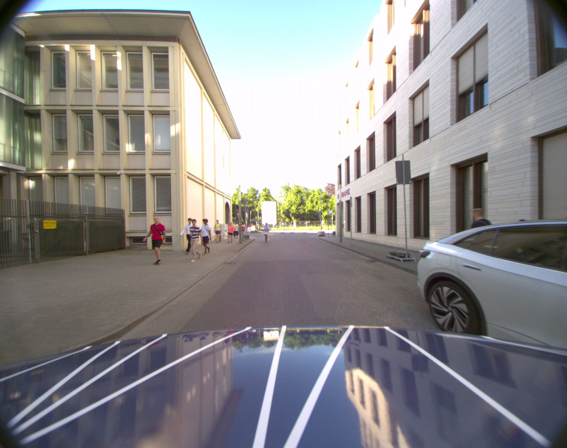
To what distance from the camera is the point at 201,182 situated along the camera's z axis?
13.2 m

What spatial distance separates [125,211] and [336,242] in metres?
13.8

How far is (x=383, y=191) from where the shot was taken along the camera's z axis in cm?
1252

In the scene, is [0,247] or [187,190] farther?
[187,190]

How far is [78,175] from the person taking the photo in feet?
33.7

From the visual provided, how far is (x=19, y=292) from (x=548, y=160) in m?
13.3

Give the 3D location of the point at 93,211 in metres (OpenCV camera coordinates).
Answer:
(-8.31, -0.63, 8.68)

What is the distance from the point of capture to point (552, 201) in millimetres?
5006

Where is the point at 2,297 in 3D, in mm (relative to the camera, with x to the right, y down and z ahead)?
(-6059, 1522, 4279)

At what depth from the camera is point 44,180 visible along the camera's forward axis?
10.3m

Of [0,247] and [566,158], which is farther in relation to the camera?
[0,247]

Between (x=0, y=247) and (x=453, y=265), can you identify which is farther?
(x=0, y=247)

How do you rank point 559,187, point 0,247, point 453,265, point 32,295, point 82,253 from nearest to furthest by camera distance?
1. point 453,265
2. point 32,295
3. point 559,187
4. point 0,247
5. point 82,253

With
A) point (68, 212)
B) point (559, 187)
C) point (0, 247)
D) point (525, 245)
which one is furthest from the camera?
point (68, 212)

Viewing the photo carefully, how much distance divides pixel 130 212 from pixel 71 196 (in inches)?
112

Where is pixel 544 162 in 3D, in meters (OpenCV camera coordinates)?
(6.66, -1.62, 5.10)

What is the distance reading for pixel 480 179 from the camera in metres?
6.88

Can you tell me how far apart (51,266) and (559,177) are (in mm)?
15149

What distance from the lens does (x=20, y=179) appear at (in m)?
10.3

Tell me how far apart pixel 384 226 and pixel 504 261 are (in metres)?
11.0

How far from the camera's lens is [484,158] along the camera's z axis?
6.57 meters

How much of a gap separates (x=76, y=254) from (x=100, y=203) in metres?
3.75

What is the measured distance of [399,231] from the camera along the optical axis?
1095cm
